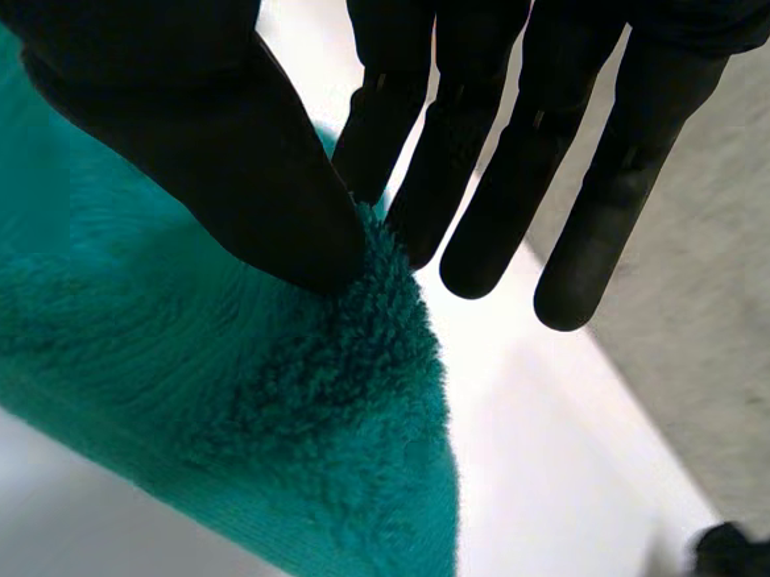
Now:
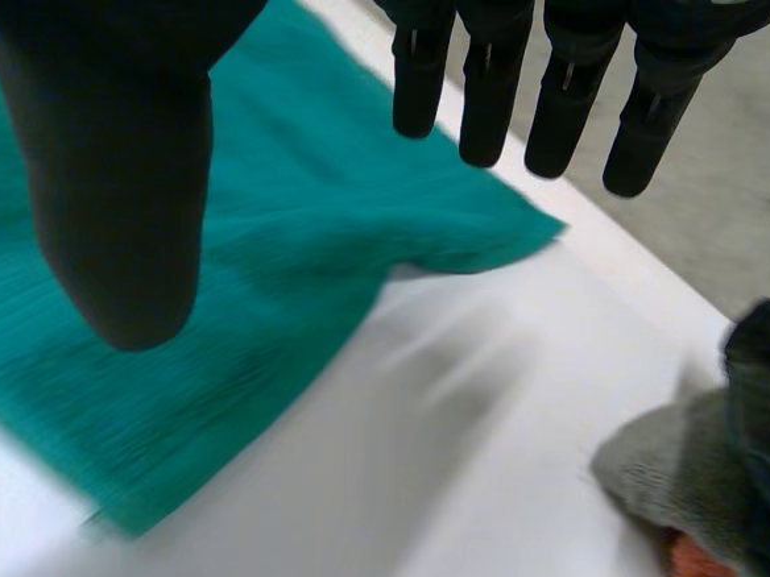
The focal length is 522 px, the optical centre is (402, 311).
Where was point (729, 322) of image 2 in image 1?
[696, 487]
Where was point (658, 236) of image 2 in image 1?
[651, 396]
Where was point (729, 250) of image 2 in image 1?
[709, 426]
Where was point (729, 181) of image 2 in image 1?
[721, 368]
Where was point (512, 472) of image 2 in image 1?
out of view
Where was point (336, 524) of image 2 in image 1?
out of view
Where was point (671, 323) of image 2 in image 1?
[649, 492]
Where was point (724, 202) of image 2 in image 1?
[713, 385]
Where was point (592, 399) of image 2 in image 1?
out of view
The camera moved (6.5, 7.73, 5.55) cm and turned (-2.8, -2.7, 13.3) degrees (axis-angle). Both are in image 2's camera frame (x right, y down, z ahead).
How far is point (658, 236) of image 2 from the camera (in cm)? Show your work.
In image 1: (651, 396)
Lens distortion: small
Without the rotation = (651, 396) rotated by (2.8, 2.7, -13.3) degrees = (691, 309)
Disparity in y = 309 − 236 = 73 px
Pixels from centre = 309 − 311 = -2 px
Depth = (focal length × move down − pixels from centre × move ahead) / disparity = (522 × 7.73 − (-2) × 5.55) / 73 = (4035.06 − (-11.1)) / 73 = 4046.16 / 73 = 55.4 cm
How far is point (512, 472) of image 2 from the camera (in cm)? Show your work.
In image 1: out of view, so can't triangulate
Estimated depth ≈ 22.8 cm
